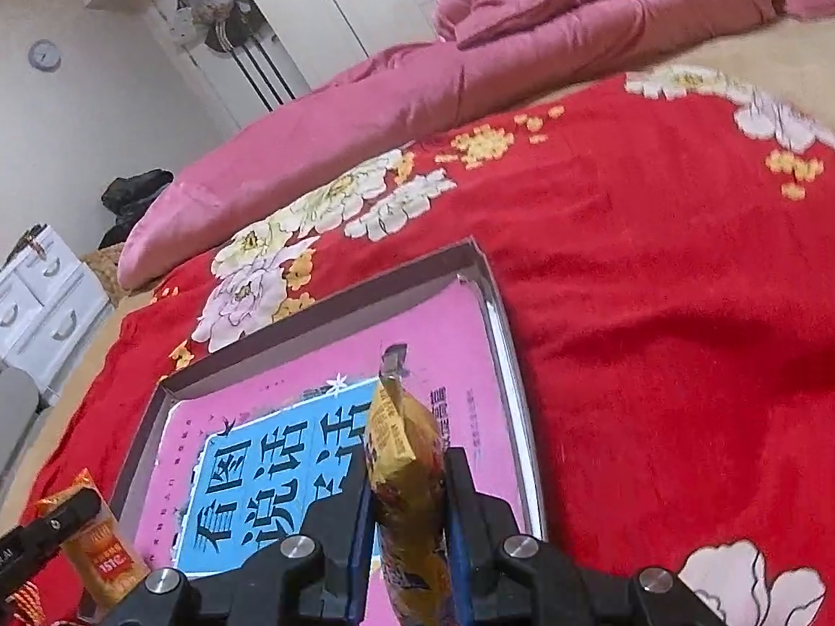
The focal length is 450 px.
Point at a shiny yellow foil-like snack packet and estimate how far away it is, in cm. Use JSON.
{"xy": [405, 452], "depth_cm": 9.1}
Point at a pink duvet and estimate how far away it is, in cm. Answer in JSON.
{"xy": [401, 87], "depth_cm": 57.0}
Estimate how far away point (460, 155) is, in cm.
41.9
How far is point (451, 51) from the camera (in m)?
0.55
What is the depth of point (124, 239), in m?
1.79
